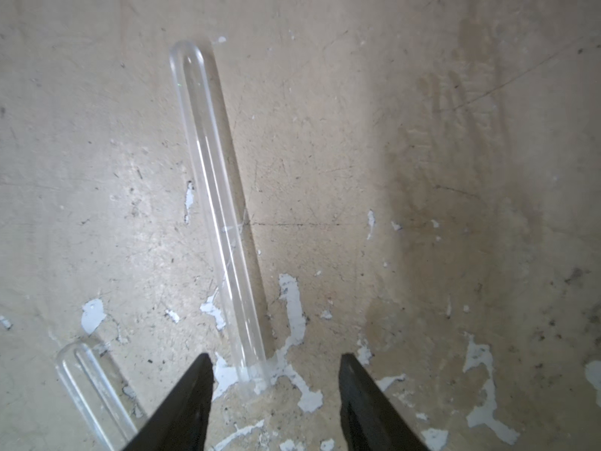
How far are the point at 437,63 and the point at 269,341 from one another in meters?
0.148

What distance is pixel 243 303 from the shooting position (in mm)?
124

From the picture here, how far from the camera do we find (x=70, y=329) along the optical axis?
114 mm

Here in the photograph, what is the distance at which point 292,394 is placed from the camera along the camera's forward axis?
0.438ft

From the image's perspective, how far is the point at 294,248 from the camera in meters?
0.125

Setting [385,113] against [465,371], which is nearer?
[385,113]

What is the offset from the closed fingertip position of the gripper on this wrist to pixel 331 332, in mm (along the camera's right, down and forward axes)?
(25, 1, 38)

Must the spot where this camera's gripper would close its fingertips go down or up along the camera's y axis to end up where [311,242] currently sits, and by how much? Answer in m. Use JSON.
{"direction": "up", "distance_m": 0.042}

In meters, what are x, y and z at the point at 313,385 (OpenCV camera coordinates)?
(0.006, 0.078, 0.135)

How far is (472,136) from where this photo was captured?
13.1 cm

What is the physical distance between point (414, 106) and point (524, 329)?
124mm

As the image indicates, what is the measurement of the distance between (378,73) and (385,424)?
0.125m

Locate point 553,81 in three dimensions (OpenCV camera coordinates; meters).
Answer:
(0.119, -0.064, 0.133)

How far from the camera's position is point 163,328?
0.395ft

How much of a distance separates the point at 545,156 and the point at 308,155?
117 millimetres

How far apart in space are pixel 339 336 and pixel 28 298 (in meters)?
0.154

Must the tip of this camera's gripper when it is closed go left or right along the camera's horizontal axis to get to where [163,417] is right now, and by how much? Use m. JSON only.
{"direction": "left", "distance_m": 0.026}

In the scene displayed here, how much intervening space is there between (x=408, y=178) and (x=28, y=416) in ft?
0.729

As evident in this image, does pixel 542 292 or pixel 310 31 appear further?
pixel 542 292

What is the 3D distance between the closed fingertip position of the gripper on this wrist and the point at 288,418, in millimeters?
61

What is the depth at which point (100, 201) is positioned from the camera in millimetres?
109

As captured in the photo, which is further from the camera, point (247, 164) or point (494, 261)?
point (494, 261)

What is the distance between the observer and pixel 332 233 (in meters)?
0.127

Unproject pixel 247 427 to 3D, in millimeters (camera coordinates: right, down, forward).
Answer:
(-29, 100, 132)

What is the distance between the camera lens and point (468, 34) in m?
0.125
